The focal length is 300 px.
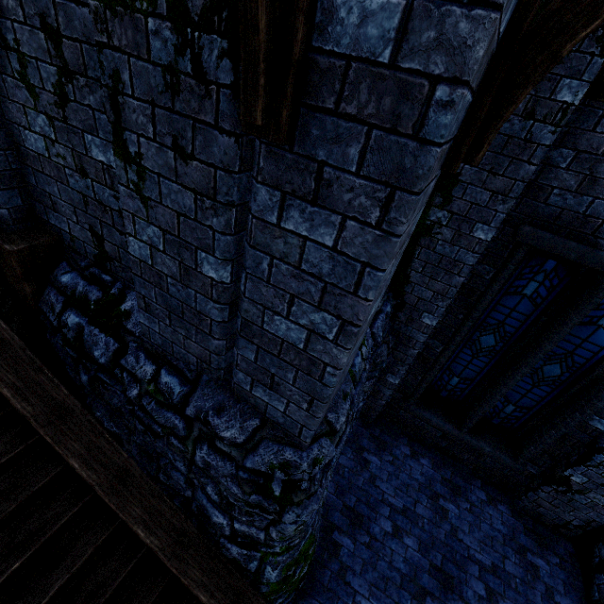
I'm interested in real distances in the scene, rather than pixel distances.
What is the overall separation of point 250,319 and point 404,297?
3.30 metres

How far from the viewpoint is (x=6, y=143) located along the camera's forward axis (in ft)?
9.63

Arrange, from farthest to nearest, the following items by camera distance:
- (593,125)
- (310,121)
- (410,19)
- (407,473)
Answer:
(407,473), (593,125), (310,121), (410,19)

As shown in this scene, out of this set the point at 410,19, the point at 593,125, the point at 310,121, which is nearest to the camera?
the point at 410,19

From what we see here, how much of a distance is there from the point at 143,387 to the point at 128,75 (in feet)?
8.37

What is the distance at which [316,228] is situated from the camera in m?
1.51

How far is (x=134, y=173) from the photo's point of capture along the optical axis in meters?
1.94

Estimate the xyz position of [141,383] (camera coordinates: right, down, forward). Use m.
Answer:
(-1.61, 0.82, 3.02)

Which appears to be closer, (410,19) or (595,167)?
(410,19)

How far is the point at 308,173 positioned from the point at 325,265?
1.50ft

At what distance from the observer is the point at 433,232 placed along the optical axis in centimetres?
408

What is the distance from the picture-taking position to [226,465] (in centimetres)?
275

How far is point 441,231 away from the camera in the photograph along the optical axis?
159 inches

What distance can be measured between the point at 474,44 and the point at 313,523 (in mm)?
4336

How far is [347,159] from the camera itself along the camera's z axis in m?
1.29

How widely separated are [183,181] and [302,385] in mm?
1518

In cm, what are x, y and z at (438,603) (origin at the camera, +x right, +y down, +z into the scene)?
(196, 434, 434)

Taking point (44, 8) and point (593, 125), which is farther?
point (593, 125)

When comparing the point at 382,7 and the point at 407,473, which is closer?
the point at 382,7

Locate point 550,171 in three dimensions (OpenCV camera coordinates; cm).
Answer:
(285, -150, 346)

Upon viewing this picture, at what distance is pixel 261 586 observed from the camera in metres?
3.40

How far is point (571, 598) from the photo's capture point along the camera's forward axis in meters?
4.72

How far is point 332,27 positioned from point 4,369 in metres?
3.86
